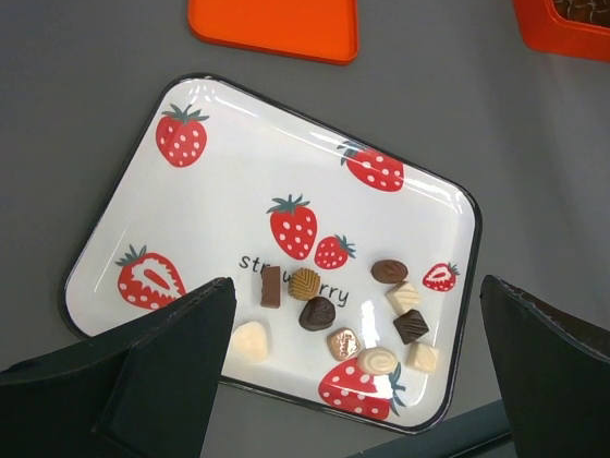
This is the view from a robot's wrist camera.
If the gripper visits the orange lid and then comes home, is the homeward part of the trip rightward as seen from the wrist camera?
yes
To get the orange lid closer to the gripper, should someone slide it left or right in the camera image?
right
